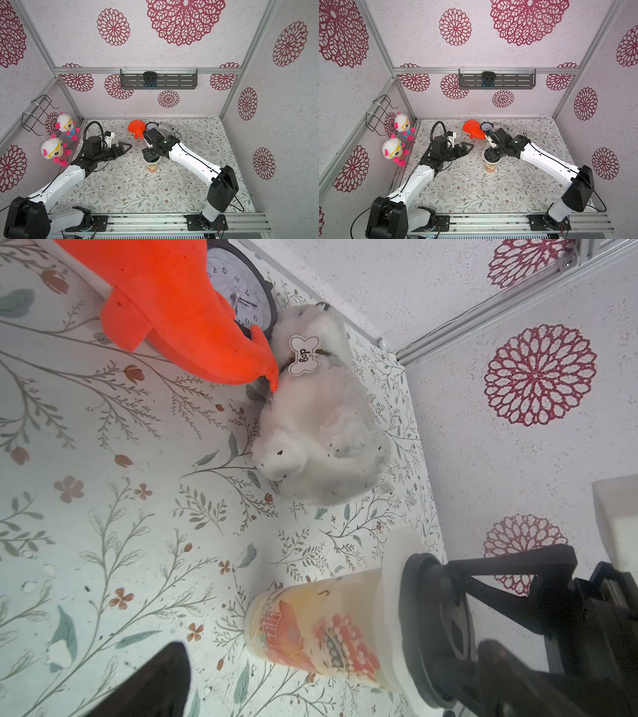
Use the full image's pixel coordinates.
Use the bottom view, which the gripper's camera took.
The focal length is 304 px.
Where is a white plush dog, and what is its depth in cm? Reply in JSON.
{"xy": [322, 434], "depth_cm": 27.8}
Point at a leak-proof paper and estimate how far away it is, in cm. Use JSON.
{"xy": [397, 552], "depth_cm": 20.8}
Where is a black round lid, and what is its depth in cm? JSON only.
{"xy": [426, 622], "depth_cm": 18.6}
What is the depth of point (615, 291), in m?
0.594
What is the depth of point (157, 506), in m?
0.247
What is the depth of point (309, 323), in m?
0.332
